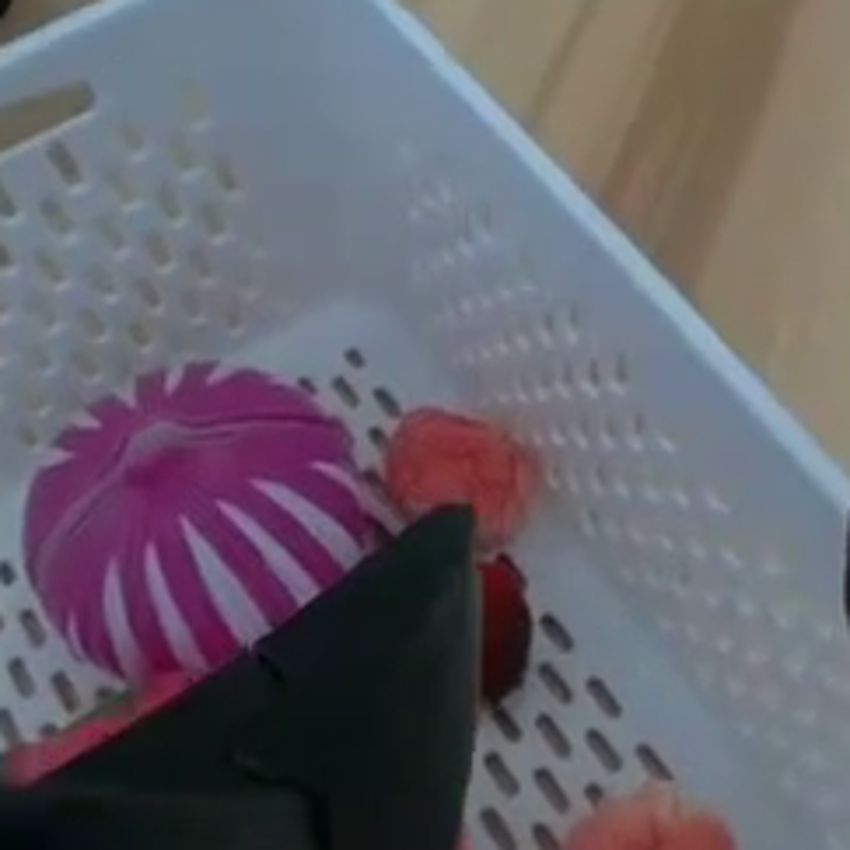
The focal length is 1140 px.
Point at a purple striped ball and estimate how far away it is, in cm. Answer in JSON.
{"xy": [201, 519], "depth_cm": 16.9}
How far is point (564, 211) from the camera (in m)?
0.14
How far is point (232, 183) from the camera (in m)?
0.20
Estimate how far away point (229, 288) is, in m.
0.21
